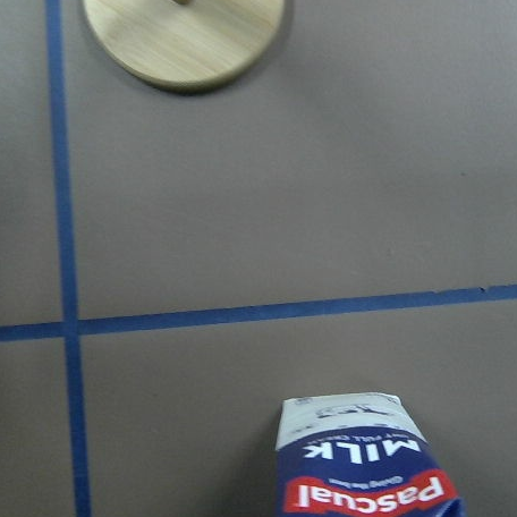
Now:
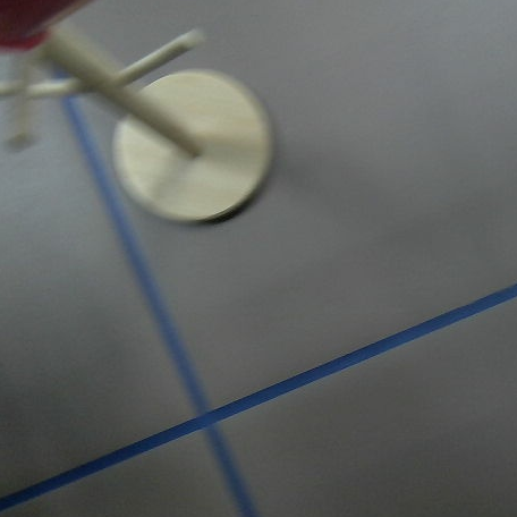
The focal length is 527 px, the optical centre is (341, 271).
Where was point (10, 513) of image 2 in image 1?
out of view
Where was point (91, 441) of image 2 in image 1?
out of view
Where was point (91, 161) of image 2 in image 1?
out of view
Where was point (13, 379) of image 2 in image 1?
out of view
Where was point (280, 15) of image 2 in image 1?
out of view
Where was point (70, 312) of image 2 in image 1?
out of view
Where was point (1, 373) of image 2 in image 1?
out of view
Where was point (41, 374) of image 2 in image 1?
out of view
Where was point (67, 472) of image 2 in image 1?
out of view
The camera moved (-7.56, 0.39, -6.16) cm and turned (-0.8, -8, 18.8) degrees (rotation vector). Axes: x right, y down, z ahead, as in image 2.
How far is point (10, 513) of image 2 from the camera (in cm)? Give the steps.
Same point in image 1: out of view, so can't triangulate
Depth by eye ≈ 43.5 cm
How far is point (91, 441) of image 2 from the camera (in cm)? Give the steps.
Same point in image 1: out of view, so can't triangulate
Depth by eye ≈ 43.0 cm
